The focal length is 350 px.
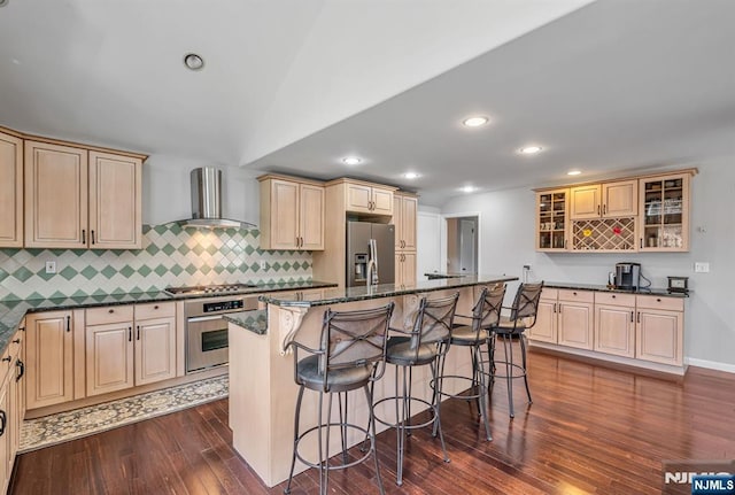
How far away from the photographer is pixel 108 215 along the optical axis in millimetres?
3258

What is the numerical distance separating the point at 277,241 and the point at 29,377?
2418 mm

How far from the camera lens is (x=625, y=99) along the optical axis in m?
2.30

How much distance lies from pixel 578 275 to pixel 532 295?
2529 mm

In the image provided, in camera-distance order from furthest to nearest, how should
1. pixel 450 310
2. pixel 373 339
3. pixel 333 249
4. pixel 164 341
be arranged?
pixel 333 249 > pixel 164 341 > pixel 450 310 > pixel 373 339

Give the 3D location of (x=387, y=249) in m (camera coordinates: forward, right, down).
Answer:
(4.83, 0.28, 0.03)

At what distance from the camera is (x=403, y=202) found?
17.6 ft

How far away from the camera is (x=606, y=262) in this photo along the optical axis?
4785 millimetres

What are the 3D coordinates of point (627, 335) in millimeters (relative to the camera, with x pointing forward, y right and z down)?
(4141, 3058, 1039)

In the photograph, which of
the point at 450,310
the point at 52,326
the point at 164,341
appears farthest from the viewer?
the point at 164,341

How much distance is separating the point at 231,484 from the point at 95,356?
5.96 feet

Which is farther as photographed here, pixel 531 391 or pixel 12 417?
pixel 531 391

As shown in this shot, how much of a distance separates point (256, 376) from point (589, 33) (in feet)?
8.18

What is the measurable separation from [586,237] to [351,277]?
324 cm

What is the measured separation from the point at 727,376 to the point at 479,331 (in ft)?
11.3

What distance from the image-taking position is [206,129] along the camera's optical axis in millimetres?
3518

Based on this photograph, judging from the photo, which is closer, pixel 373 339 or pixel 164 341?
pixel 373 339

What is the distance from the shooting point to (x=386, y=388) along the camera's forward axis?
268cm

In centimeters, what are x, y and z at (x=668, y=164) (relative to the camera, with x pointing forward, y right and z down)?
(419, 359, -98)

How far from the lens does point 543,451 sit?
237 cm

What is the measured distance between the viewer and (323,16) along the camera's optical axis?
2.64 meters

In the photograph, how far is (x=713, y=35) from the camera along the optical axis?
64.4 inches

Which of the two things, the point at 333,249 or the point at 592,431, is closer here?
the point at 592,431
